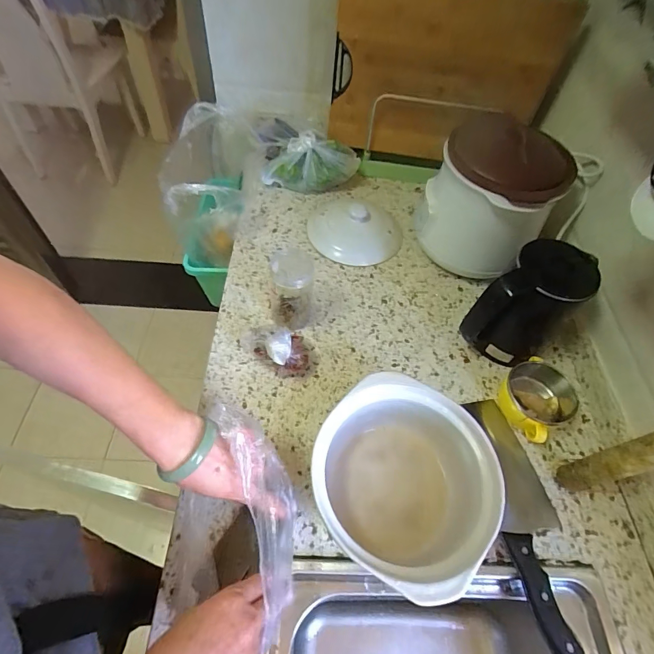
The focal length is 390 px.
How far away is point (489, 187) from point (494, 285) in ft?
0.490

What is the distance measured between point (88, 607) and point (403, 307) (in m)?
0.558

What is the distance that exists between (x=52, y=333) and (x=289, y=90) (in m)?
0.754

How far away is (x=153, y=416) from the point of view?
0.344 m

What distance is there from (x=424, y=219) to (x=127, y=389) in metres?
0.543

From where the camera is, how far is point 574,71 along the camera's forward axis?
0.692m

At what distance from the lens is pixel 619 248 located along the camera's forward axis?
56.9cm

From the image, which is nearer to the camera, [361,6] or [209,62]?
[361,6]

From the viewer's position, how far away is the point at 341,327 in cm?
64.5

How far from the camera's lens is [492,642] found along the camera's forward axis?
0.560 metres

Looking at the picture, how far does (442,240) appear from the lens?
706 millimetres

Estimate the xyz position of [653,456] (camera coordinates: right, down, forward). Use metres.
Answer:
(0.327, 0.130, 0.391)

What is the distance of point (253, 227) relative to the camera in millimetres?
756

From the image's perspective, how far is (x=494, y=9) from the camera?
2.185 feet

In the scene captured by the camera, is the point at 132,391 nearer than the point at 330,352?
Yes

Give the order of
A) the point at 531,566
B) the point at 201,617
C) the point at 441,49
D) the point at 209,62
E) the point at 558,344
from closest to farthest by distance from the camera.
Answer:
1. the point at 201,617
2. the point at 531,566
3. the point at 558,344
4. the point at 441,49
5. the point at 209,62

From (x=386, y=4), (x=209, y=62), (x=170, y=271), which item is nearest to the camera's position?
(x=386, y=4)

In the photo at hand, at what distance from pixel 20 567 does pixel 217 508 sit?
0.201 meters

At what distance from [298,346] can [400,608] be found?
0.423 m

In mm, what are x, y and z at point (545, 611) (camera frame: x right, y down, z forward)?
(239, 311, 426)

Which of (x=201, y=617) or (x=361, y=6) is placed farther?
(x=361, y=6)

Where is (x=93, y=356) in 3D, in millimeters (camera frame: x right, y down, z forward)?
(-200, 25, 333)

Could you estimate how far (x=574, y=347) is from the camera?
2.075 ft
